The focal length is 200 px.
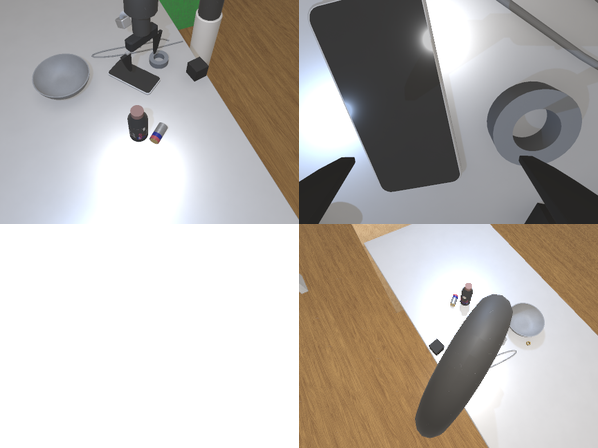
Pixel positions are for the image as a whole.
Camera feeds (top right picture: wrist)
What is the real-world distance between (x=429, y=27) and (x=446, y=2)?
0.062 ft

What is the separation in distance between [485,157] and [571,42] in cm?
10.1

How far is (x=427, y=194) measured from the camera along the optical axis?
0.18 m

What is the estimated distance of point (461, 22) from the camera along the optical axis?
123 mm

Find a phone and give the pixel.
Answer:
(390, 83)

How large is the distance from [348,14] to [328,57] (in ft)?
0.10

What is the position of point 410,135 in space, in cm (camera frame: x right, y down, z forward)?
(-2.8, 1.8, 14.4)

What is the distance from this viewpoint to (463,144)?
0.518ft

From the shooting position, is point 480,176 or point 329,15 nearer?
point 329,15

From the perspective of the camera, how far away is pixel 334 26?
113 millimetres

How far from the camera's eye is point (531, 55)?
133 mm

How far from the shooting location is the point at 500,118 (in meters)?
0.13

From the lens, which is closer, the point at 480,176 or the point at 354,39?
the point at 354,39

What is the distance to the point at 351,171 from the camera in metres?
0.17

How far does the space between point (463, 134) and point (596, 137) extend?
0.10 m

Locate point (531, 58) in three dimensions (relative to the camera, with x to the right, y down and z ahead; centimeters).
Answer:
(5.5, -3.6, 13.4)

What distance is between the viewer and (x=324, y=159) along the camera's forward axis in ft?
0.52
